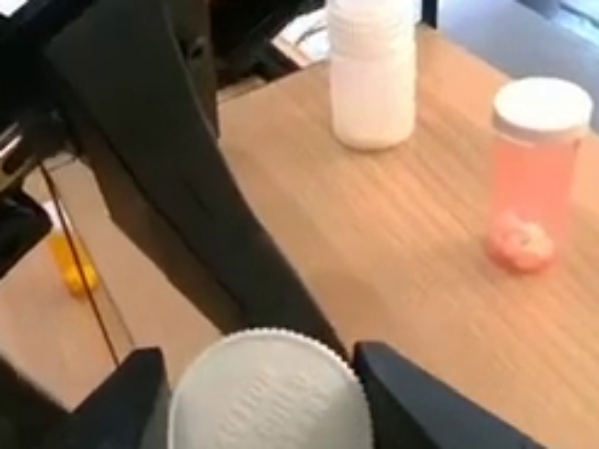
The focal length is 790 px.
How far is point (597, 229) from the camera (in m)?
0.271
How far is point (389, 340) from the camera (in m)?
0.250
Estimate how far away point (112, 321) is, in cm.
27.1
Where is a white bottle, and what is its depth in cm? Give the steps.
Pixel: (369, 3)
Edge pixels: (328, 64), (415, 64)
Apparent size = 415 - 328 = 87 px
Physical size ~ 3.4 cm
Depth = focal length * physical size / apparent size = 790 * 3.4 / 87 = 30.9 cm
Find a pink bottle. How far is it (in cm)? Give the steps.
Pixel: (542, 115)
Edge pixels: (493, 173), (573, 176)
Apparent size = sqrt((573 - 493)**2 + (176 - 173)**2) = 80 px
Physical size ~ 2.4 cm
Depth = focal length * physical size / apparent size = 790 * 2.4 / 80 = 23.7 cm
